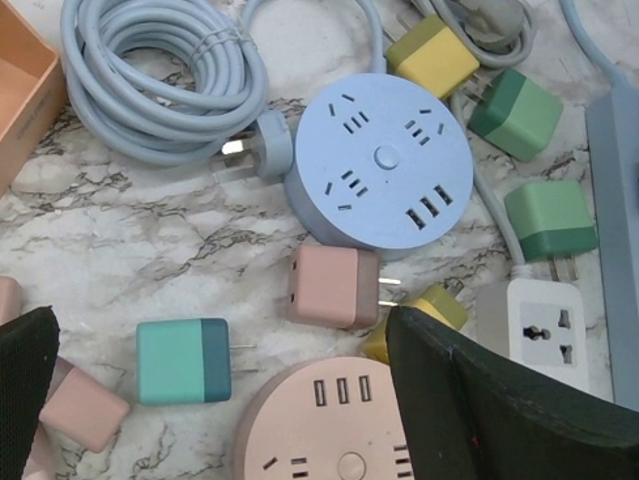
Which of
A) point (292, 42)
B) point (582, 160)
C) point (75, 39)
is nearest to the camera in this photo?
point (75, 39)

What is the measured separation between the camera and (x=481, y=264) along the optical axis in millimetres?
364

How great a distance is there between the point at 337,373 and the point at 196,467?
8.7cm

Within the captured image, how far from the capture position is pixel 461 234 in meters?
0.365

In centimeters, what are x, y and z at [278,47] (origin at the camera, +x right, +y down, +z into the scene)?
(-2.7, -12.2, 36.2)

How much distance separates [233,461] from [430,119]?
22.2cm

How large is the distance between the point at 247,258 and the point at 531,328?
16.3 centimetres

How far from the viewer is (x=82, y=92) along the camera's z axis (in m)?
0.270

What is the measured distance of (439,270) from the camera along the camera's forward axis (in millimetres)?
354

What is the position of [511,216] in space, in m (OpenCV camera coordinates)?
(0.118, -0.014, 0.368)

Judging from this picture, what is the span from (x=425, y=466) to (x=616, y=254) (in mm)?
302

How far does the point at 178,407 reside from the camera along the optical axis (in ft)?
0.938

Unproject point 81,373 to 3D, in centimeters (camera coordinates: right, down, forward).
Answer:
(-10.6, 6.0, 24.0)

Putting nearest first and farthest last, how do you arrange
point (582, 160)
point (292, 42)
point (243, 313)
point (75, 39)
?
point (75, 39), point (243, 313), point (292, 42), point (582, 160)

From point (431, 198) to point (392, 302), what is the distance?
64mm

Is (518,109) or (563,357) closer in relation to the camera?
(563,357)

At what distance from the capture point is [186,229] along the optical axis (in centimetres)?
31.2

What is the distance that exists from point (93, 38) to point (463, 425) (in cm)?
23.7

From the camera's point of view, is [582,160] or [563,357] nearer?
[563,357]

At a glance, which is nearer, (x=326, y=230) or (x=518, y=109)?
(x=326, y=230)

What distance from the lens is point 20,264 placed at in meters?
0.280

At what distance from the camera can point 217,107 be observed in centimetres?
28.6

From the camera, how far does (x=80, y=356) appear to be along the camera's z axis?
0.910 feet
